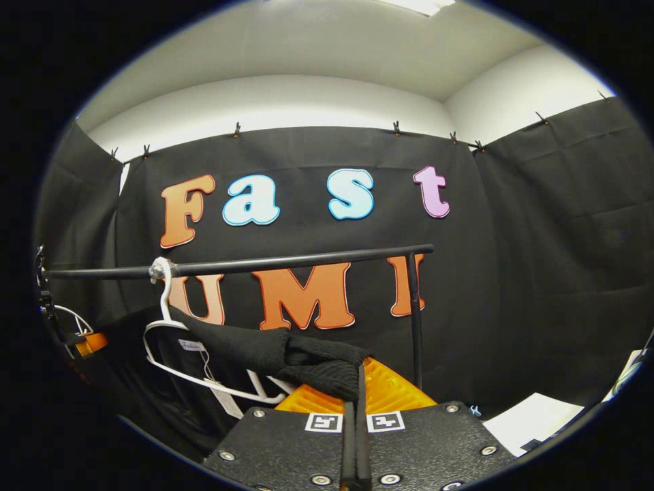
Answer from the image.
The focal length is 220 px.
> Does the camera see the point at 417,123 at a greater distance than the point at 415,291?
Yes.
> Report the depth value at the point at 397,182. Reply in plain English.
It's about 94.7 centimeters away.
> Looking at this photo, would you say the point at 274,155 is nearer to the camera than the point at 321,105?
Yes.
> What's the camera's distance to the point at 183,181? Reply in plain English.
That's 85.1 centimeters.
